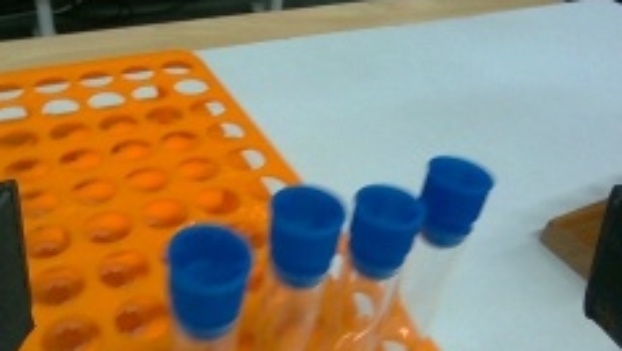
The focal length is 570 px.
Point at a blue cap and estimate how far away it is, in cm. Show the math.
Position in the image: (209, 249)
Opposite edges: (209, 225), (209, 339)
Span in the image = 339 - 225 = 114 px
Physical span ≈ 2.2 cm
Depth = focal length × physical span / span in the image = 570 × 2.2 / 114 = 11.0 cm
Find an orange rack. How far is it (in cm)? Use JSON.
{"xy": [130, 149], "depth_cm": 25.9}
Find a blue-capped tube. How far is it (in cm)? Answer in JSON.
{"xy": [309, 215], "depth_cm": 12.4}
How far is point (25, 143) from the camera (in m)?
0.259
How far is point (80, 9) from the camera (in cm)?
195.2
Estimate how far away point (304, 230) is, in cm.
11.6
